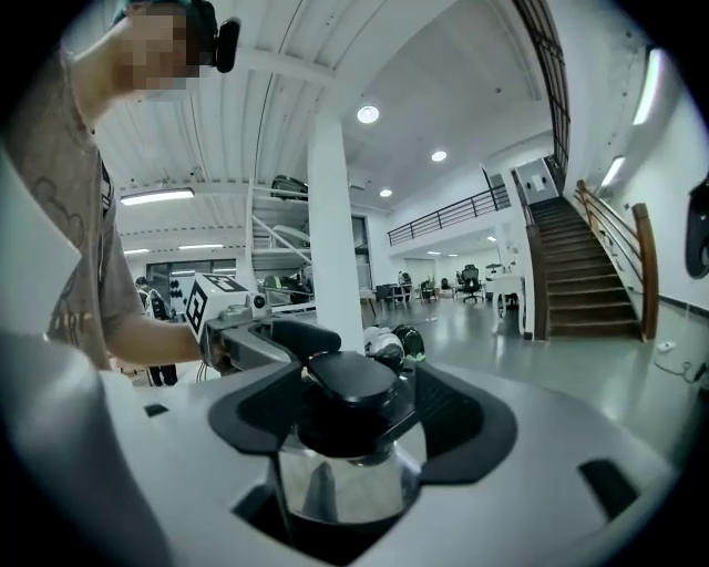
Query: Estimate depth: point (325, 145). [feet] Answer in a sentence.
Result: I'd estimate 3.6 ft.
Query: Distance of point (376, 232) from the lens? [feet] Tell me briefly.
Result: Around 24.6 ft.
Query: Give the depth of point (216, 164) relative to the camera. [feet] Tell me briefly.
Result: Somewhere near 5.1 ft.
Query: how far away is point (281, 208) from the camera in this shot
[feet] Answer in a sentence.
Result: Point (281, 208) sits about 4.3 ft away.
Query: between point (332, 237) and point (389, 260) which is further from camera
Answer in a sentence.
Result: My answer is point (389, 260).
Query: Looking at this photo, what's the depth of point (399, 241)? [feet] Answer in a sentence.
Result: It's roughly 24.6 ft from the lens.
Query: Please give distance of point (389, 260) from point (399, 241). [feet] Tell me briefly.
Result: Estimated: 3.3 ft.
